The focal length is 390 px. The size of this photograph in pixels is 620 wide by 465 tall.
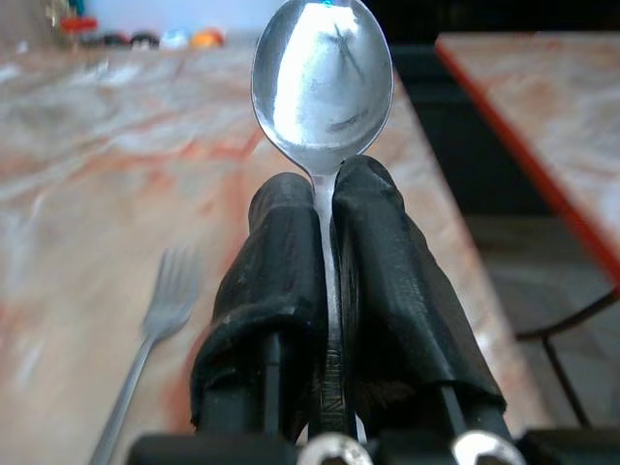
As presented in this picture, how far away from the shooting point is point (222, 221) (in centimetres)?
26.1

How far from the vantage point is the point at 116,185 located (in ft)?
1.046

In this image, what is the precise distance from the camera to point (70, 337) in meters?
0.188

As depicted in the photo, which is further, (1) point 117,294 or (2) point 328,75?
(1) point 117,294

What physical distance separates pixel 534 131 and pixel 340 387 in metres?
0.394

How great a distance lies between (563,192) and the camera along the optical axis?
11.81 inches

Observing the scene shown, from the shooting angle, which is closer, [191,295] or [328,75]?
[328,75]

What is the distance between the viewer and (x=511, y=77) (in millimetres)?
559

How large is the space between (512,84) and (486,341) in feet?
1.514

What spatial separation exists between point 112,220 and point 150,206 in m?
0.027

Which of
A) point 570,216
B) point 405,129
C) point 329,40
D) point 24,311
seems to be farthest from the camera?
point 405,129

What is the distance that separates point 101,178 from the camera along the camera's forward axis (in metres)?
0.330

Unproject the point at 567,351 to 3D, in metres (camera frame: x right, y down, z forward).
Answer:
(0.544, 0.259, 0.817)

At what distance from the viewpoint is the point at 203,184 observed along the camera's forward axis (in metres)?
0.312

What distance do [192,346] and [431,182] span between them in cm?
21.7

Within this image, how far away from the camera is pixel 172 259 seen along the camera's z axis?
22.8cm

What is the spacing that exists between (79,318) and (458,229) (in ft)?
0.744

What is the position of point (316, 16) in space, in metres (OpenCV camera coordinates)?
(0.002, -0.061, 0.112)

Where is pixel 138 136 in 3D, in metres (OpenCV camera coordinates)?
(-0.175, -0.094, 0.403)

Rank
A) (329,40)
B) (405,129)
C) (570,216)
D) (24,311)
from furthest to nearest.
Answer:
1. (405,129)
2. (570,216)
3. (24,311)
4. (329,40)

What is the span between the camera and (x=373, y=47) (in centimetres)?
11.2

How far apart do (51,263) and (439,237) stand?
0.237 meters

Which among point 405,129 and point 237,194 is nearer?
point 237,194
